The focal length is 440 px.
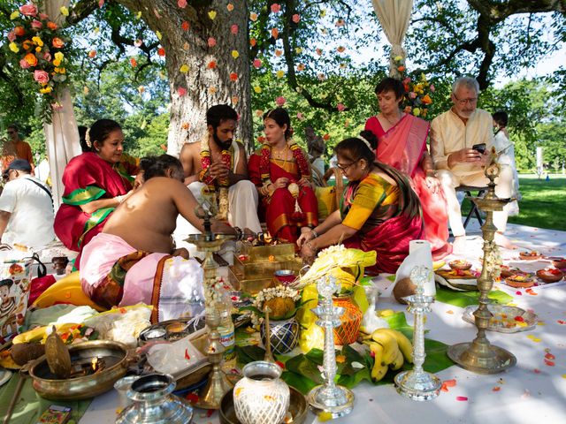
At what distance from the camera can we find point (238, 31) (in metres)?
5.89

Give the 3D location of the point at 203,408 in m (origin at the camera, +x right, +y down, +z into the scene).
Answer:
(-0.33, 0.81, 1.82)

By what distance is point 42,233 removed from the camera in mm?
5418

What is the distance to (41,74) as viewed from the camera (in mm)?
5227

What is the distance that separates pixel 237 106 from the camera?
5.86 m

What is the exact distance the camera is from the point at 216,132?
4852mm

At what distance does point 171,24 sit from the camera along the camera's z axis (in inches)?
223

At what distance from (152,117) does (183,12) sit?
36.1m

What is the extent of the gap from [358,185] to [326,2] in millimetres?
9011

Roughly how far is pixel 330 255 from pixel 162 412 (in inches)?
58.7

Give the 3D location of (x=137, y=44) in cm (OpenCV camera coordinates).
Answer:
(-279, -322, 845)

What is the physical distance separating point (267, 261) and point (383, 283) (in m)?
0.98

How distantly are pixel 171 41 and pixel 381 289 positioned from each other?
171 inches

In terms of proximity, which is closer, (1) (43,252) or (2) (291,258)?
(2) (291,258)

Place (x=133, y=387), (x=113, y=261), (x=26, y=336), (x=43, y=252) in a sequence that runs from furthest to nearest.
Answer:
(x=43, y=252) → (x=113, y=261) → (x=26, y=336) → (x=133, y=387)

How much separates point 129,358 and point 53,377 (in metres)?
0.32

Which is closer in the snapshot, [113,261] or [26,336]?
[26,336]

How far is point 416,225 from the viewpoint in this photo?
387 cm

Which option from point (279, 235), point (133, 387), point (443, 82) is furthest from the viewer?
point (443, 82)

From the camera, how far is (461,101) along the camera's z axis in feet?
16.0

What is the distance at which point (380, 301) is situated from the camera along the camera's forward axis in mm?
3111

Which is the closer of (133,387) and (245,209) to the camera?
(133,387)

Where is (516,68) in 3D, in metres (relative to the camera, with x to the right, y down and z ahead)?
(5.29, -3.26, 9.99)
